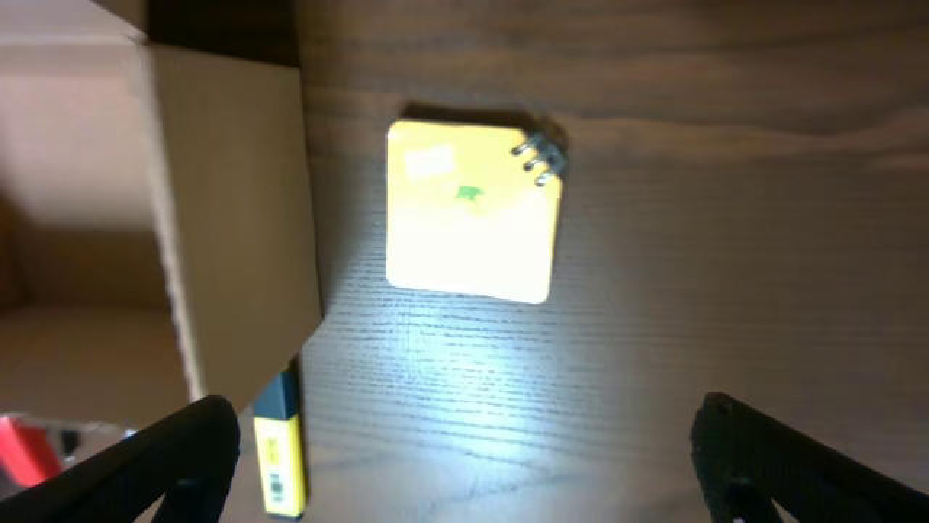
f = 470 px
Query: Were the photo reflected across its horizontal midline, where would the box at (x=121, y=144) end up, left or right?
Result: left
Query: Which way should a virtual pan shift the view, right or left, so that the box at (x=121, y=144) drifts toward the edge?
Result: right
